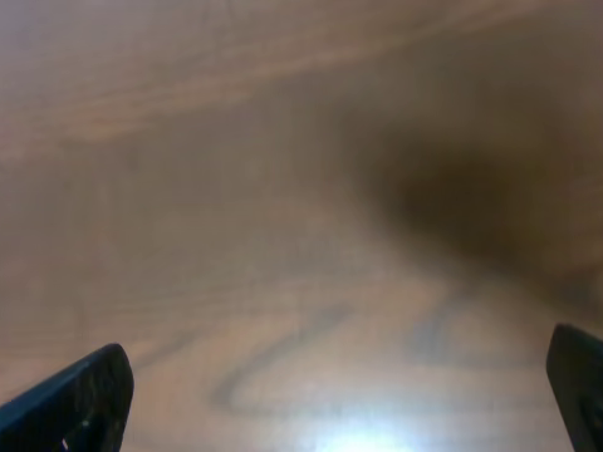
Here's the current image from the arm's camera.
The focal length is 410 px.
[request] need distance the point at (167, 214) to the point at (506, 92)
[millimeters] Just the number.
[reply] 265
[request] how far away is the point at (371, 171) from the camera in this shot
[millimeters] Just the number.
[reply] 285
[request] Compute the depth of the point at (506, 404) in camera coordinates. [millimeters] Just the number.
[reply] 229
[request] Tell me the distance between the camera and the point at (432, 281). [millimeters] Just the number.
[reply] 257
[request] Measure how far the point at (506, 404) and the point at (343, 24) are from each other. [millimeters] Just the number.
[reply] 292
[request] Depth comparison between the point at (167, 214) and the point at (506, 92): which is farther?
[reply] point at (167, 214)
[request] From the point at (432, 281), how far is the point at (371, 171)? [millimeters] Just the number.
[reply] 87
[request] What distance is the point at (471, 80) from the camera at? [millimeters] Just the number.
[reply] 277
